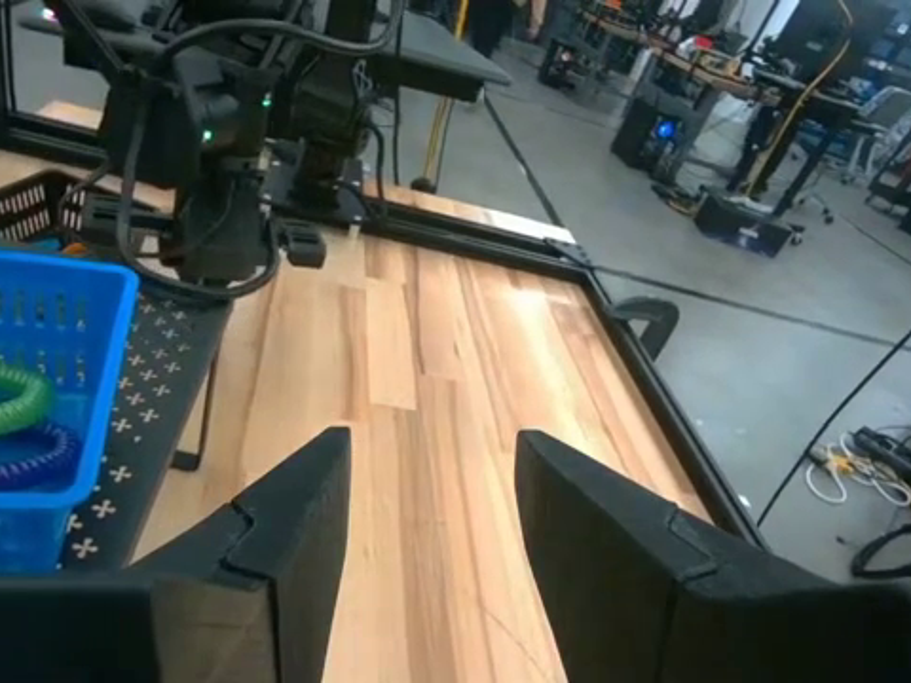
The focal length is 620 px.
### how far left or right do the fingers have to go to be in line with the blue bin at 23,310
Roughly 14.7 cm left.

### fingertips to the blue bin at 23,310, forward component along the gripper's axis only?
Still 12.3 cm.

